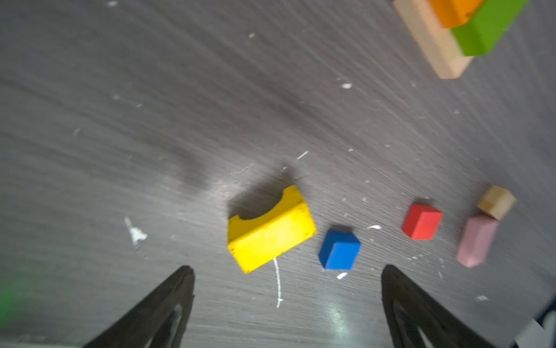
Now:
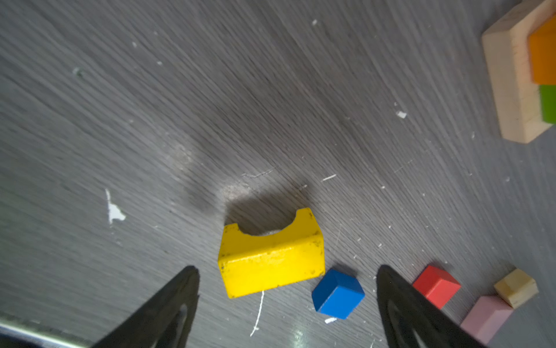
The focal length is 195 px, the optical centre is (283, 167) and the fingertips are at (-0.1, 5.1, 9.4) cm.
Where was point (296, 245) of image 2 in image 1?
[286, 215]
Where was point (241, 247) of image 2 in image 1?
[242, 230]
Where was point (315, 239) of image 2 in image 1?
[299, 206]
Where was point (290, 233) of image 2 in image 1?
[280, 208]
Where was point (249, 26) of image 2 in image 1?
[200, 55]
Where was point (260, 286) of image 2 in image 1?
[267, 257]
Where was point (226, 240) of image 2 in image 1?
[230, 230]
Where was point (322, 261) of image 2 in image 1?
[311, 222]
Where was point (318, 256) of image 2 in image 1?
[307, 219]
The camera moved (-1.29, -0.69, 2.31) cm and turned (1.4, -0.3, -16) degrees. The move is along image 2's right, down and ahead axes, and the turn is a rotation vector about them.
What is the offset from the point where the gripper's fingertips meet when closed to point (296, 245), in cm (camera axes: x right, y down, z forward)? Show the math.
In image 1: (286, 215)
Lens distortion: small
Without the rotation = (286, 215) rotated by (-1.4, 0.3, 16) degrees = (273, 219)
Disparity in y = 219 - 245 = -26 px
Pixels from centre = 219 - 167 = 52 px
Depth = (focal length × move down - pixels from centre × move ahead) / disparity = (195 × (-0.69) - 52 × 2.31) / (-26) = (-134.55 - 120.12) / (-26) = -254.67 / (-26) = 9.8 cm
Right of the camera ≈ 0.7 cm
Down from the camera ≈ 3.7 cm
From the fingertips = (right, down, depth) - fingertips = (0.7, 3.7, 9.8) - (-0.1, 5.1, 9.4) = (0.8, -1.4, 0.4) cm
Between the fingers? maybe
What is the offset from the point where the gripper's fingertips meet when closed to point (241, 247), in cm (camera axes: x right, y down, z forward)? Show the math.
In image 1: (242, 230)
Lens distortion: small
Without the rotation = (242, 230) rotated by (-1.4, 0.3, 16) degrees = (226, 221)
Disparity in y = 221 - 247 = -26 px
Pixels from centre = 221 - 167 = 54 px
Depth = (focal length × move down - pixels from centre × move ahead) / disparity = (195 × (-0.69) - 54 × 2.31) / (-26) = (-134.55 - 124.74) / (-26) = -259.29 / (-26) = 10.0 cm
Right of the camera ≈ -2.2 cm
Down from the camera ≈ 3.8 cm
From the fingertips = (right, down, depth) - fingertips = (-2.2, 3.8, 10.0) - (-0.1, 5.1, 9.4) = (-2.1, -1.3, 0.6) cm
Between the fingers? maybe
